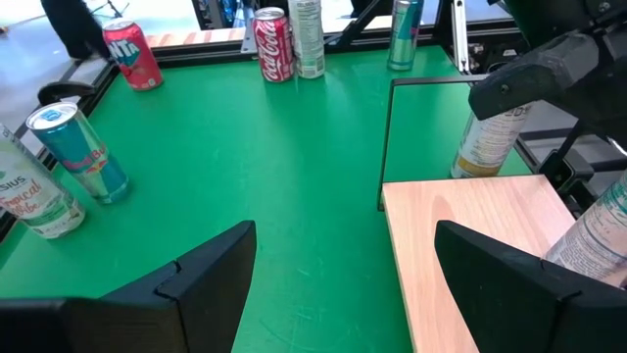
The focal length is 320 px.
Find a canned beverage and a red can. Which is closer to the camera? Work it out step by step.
Canned beverage: at (57, 123), depth ≈ 34.8 cm
Red can: at (131, 53), depth ≈ 58.5 cm
Depths: 34.8 < 58.5
Closer: canned beverage
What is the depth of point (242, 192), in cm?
43.8
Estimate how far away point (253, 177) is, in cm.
45.7
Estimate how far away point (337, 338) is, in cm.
30.4
